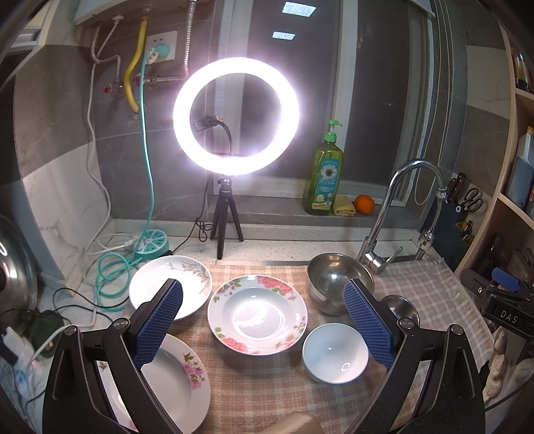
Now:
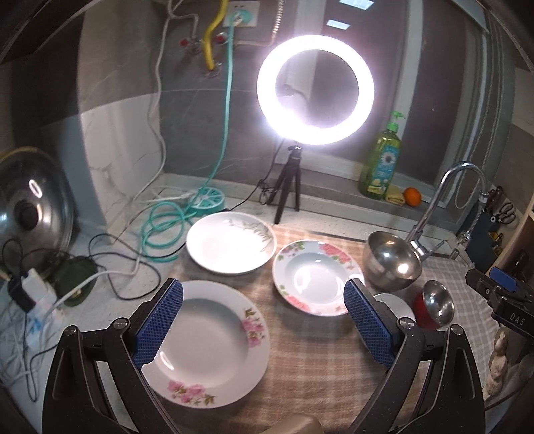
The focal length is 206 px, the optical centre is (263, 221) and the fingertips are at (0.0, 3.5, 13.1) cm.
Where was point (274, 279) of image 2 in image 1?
[209, 323]
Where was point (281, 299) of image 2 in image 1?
[219, 341]
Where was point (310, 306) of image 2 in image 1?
[248, 346]
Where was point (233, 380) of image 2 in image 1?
[182, 419]
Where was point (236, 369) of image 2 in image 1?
[183, 409]
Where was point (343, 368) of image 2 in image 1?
[292, 401]
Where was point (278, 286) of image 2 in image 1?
[214, 330]
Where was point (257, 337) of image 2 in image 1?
[197, 380]
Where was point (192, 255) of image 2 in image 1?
[133, 305]
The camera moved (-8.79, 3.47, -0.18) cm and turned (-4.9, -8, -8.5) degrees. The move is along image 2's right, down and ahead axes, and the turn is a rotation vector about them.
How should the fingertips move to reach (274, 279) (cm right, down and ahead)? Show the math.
Same point in image 1: (209, 323)
Lens distortion: too large to triangulate
Depth ≈ 33.6 cm
Right of the camera ≈ 1.9 cm
Down from the camera ≈ 9.8 cm
From the fingertips = (right, down, depth) - fingertips = (1.9, 9.8, 33.6) - (0.0, 3.5, 13.1) = (1.9, 6.3, 20.5) cm
Between the fingers? no
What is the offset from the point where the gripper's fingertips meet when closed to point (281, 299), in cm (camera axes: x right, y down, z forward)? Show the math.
Same point in image 1: (219, 341)
Lens distortion: too large to triangulate
Depth ≈ 34.1 cm
Right of the camera ≈ 3.2 cm
Down from the camera ≈ 13.8 cm
From the fingertips = (right, down, depth) - fingertips = (3.2, 13.8, 34.1) - (0.0, 3.5, 13.1) = (3.2, 10.3, 21.0) cm
Between the fingers? no
